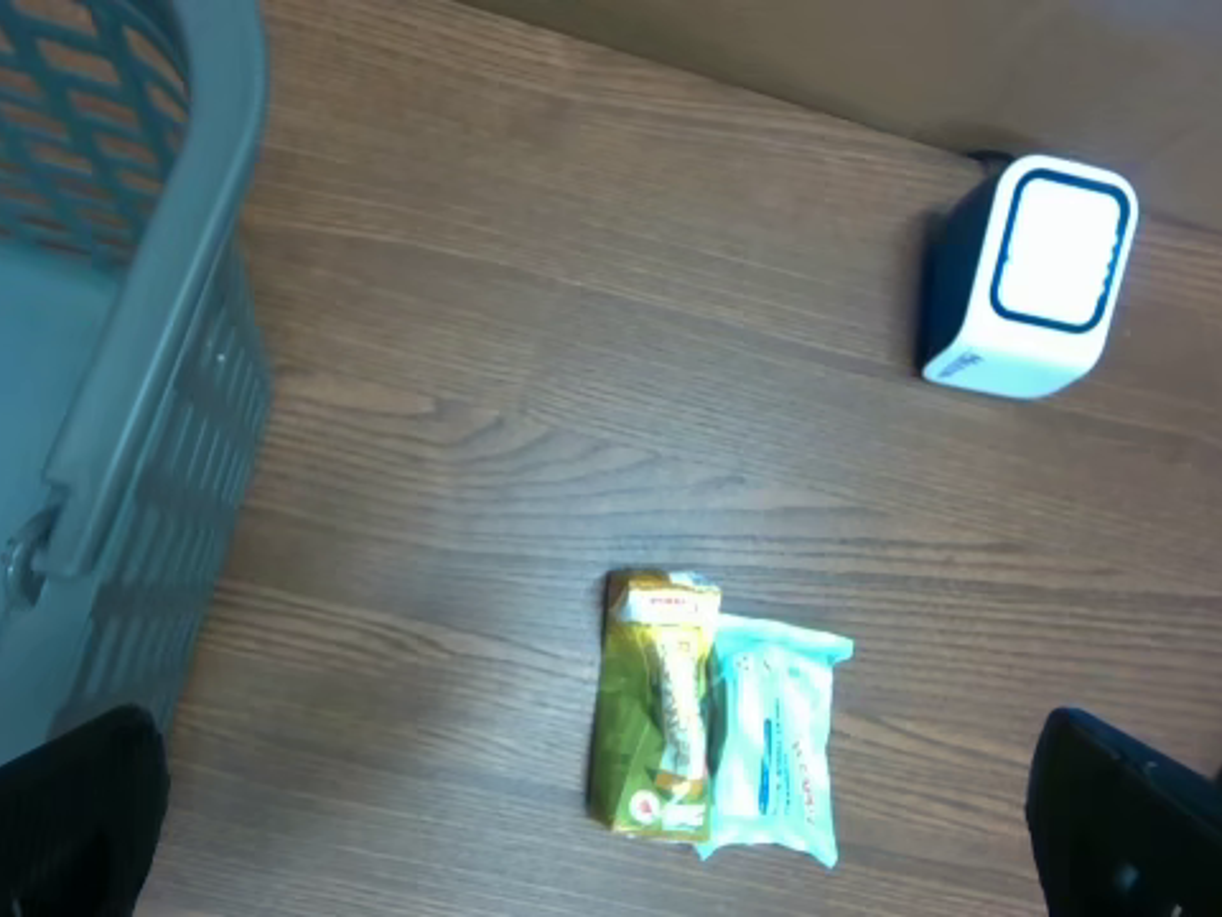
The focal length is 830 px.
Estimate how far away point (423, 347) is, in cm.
47.7
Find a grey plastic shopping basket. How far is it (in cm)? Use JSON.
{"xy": [16, 378], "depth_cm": 42.2}
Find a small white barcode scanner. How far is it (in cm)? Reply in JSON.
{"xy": [1029, 250], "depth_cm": 46.5}
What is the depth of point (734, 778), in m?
0.43
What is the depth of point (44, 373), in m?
0.42
